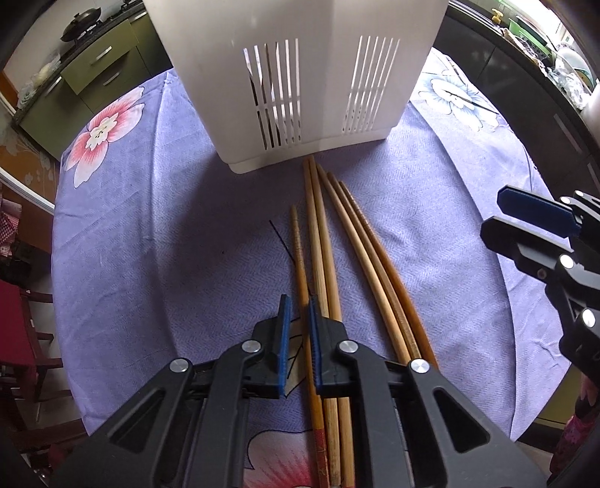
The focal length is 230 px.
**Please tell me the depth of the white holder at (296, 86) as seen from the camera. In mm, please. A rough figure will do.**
Close to 97 mm.

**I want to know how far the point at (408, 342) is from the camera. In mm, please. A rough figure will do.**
124 mm or so.

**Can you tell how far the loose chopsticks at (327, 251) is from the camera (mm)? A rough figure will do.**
That's 142 mm.

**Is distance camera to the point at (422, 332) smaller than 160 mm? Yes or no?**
yes

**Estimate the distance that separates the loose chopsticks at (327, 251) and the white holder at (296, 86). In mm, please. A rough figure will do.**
It comes to 97 mm.

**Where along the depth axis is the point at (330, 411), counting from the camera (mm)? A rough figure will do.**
Roughly 113 mm from the viewpoint.

